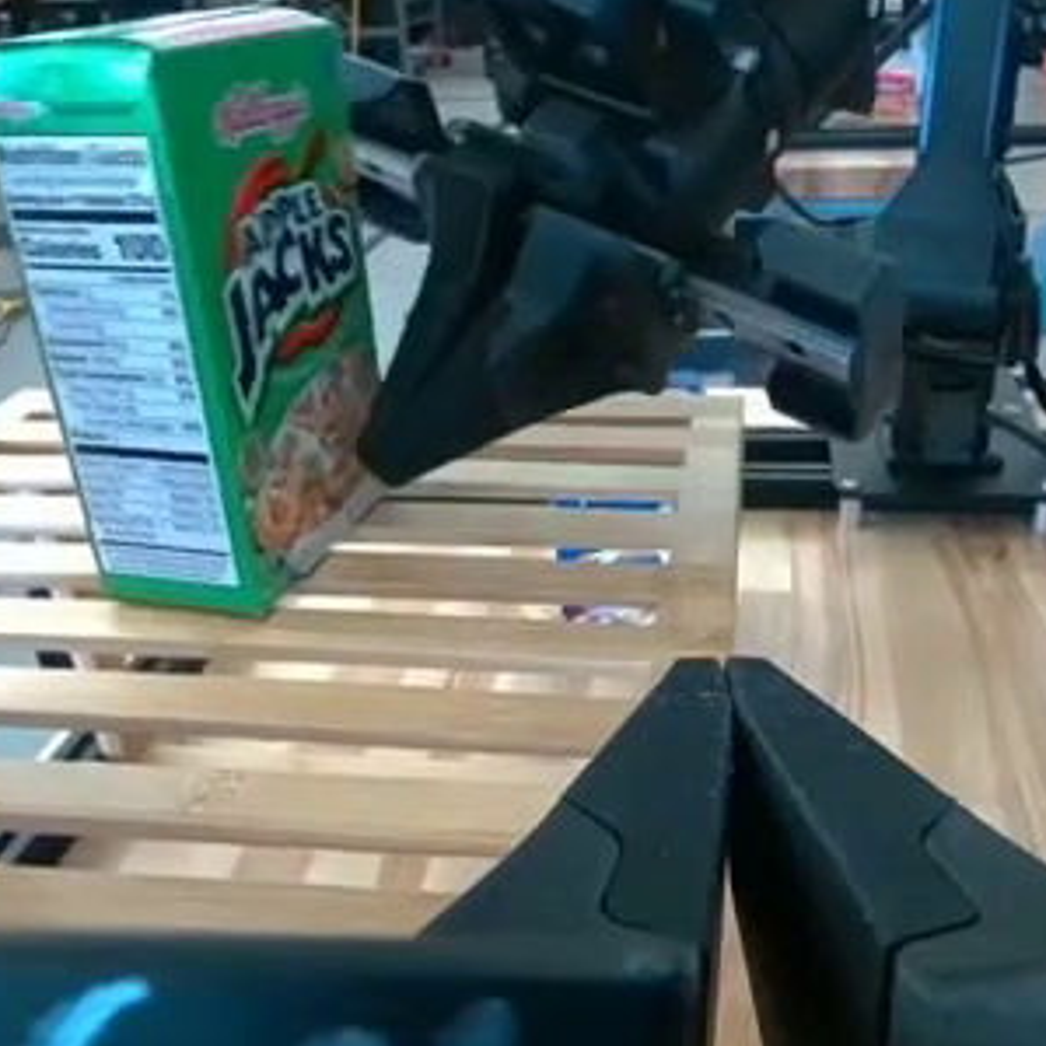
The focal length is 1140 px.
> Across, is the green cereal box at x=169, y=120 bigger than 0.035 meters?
Yes
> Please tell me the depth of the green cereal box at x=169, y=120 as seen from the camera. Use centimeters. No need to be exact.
21 centimeters
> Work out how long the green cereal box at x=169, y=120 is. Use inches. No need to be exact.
5 inches
